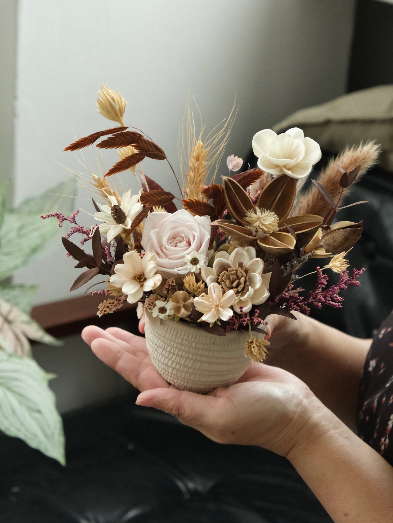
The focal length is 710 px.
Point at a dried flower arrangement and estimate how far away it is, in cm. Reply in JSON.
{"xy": [217, 230], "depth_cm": 52.0}
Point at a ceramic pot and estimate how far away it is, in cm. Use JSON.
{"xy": [196, 354], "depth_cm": 52.8}
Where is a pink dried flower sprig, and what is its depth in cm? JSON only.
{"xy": [321, 292], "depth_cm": 49.6}
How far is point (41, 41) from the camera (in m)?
0.732
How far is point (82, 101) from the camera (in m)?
0.782
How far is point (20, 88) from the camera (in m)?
0.737
